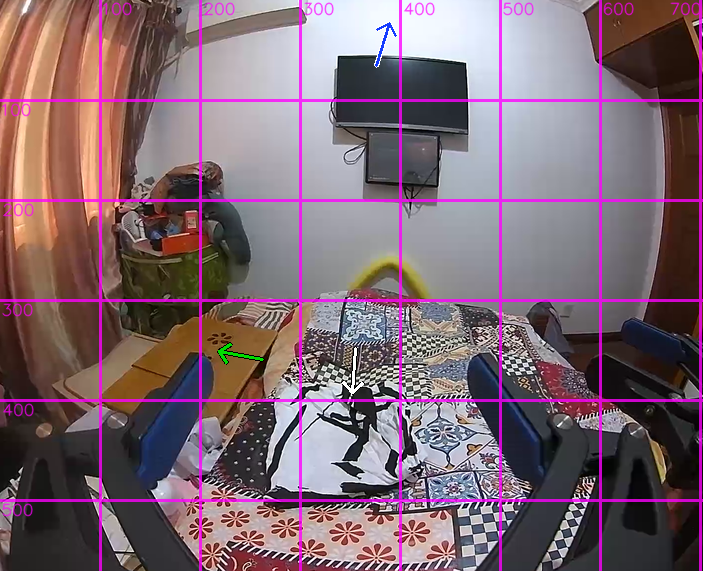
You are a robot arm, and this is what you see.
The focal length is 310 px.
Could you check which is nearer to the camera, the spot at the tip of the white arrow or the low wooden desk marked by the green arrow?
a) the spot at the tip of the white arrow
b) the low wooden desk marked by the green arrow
a) the spot at the tip of the white arrow
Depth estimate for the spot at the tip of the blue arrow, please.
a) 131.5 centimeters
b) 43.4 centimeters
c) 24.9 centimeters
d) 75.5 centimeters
a) 131.5 centimeters
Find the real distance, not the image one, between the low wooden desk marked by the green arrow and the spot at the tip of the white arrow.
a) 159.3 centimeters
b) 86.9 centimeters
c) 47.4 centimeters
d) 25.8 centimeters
c) 47.4 centimeters
